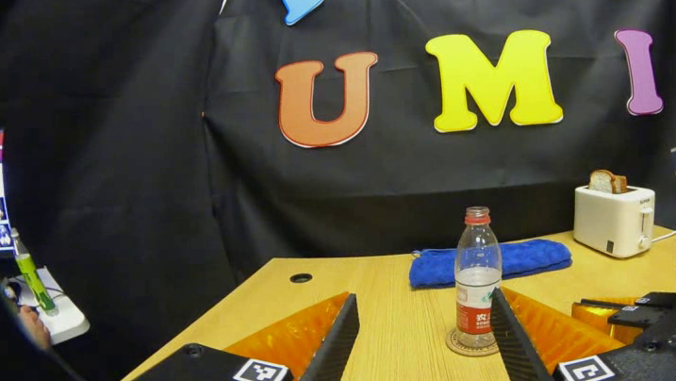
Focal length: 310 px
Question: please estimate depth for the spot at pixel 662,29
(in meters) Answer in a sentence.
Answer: The camera is separated from the spot at pixel 662,29 by 0.341 m.

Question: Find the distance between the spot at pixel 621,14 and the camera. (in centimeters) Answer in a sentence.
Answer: The spot at pixel 621,14 has a depth from the camera of 42.0 cm.

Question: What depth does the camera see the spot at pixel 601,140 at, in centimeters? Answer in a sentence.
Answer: From the viewpoint of this photo, the spot at pixel 601,140 is 52.5 cm away.

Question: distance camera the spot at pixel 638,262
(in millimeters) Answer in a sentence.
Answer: The spot at pixel 638,262 appears at a camera distance of 351 mm.

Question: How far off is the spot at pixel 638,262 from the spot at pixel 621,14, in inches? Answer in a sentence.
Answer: The actual distance between the spot at pixel 621,14 and the spot at pixel 638,262 is close to 31.4 in.

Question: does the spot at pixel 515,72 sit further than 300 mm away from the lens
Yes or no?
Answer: Yes.

